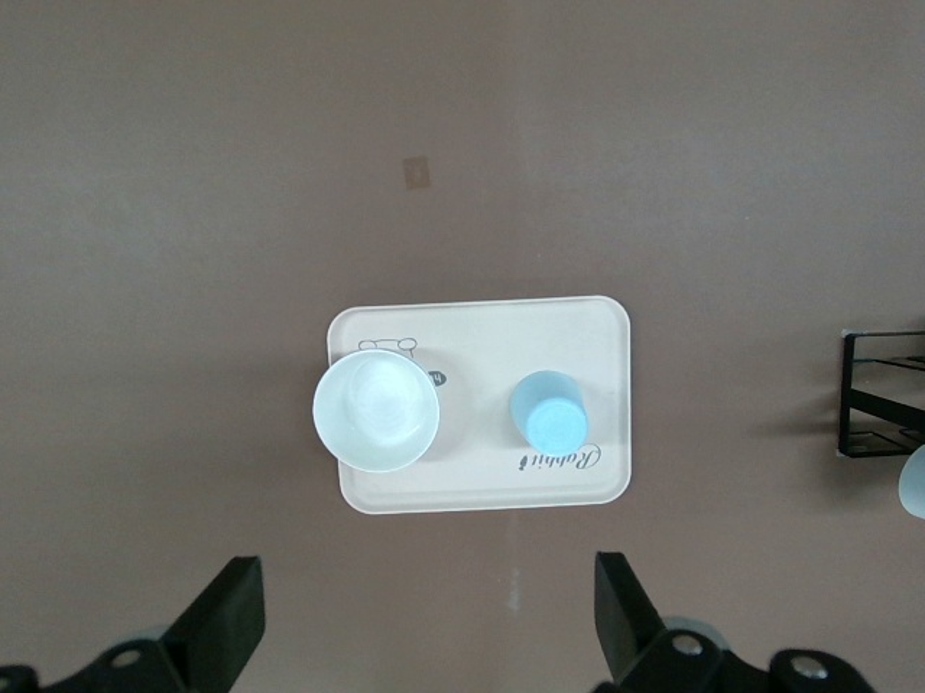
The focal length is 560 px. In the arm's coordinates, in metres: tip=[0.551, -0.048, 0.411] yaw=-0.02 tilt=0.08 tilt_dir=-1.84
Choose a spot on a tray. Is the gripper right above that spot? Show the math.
Tray: pixel (477, 325)
Where the gripper would land: (465, 345)
Gap right in the picture ≈ 0.013 m
Gap up in the picture ≈ 0.020 m
Picture right, in the arm's axes = (cos(yaw), sin(yaw)) = (cos(-0.02), sin(-0.02)) = (1.000, -0.020)
Picture up, in the arm's axes = (-sin(yaw), cos(yaw)) = (0.020, 1.000)
Move = gap right × picture right + gap up × picture up = 0.013 × (1.000, -0.020) + 0.020 × (0.020, 1.000) = (0.013, 0.020) m
New position = tip + move = (0.551, -0.048) + (0.013, 0.020) = (0.564, -0.028) m
Distance to move = √(0.013² + 0.020²) = 0.024 m
Lined up (within 0.02 m)? 0.024 ≥ 0.02, so no
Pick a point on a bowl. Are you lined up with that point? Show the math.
Bowl: pixel (376, 412)
Where the gripper would land: (465, 345)
Gap right in the picture ≈ -0.092 m
Gap up in the picture ≈ -0.065 m
Picture right, in the arm's axes = (cos(yaw), sin(yaw)) = (cos(-0.02), sin(-0.02)) = (1.000, -0.020)
Picture up, in the arm's axes = (-sin(yaw), cos(yaw)) = (0.020, 1.000)
Move = gap right × picture right + gap up × picture up = -0.092 × (1.000, -0.020) + (-0.065) × (0.020, 1.000) = (-0.093, -0.063) m
New position = tip + move = (0.551, -0.048) + (-0.093, -0.063) = (0.458, -0.111) m
Distance to move = √((-0.093)² + (-0.063)²) = 0.112 m
Lined up (within 0.02 m)? 0.112 ≥ 0.02, so no
